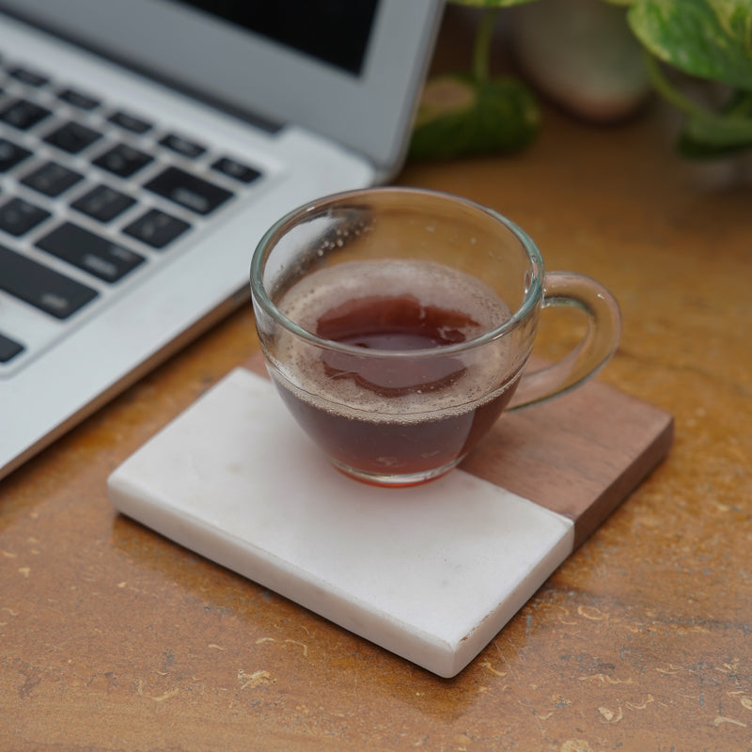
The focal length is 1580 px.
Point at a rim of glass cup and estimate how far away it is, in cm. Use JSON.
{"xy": [392, 353], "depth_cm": 38.1}
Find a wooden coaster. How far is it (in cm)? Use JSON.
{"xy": [390, 535], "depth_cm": 41.3}
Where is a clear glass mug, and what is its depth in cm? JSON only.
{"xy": [412, 326], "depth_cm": 42.8}
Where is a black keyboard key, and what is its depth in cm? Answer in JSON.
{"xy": [90, 252], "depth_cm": 49.1}
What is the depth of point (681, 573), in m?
0.423
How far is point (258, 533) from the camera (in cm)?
41.2
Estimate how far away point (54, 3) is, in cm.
60.5
